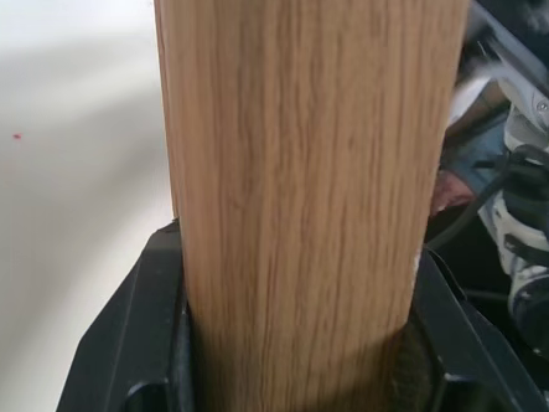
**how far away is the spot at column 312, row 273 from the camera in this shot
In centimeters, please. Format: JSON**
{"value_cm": 6.1}

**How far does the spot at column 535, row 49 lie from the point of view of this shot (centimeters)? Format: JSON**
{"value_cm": 15.3}

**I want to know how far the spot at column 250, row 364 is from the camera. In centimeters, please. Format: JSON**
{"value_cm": 6.6}

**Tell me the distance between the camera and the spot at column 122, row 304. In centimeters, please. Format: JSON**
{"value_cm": 6.8}

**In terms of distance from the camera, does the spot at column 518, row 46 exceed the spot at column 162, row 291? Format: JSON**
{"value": true}

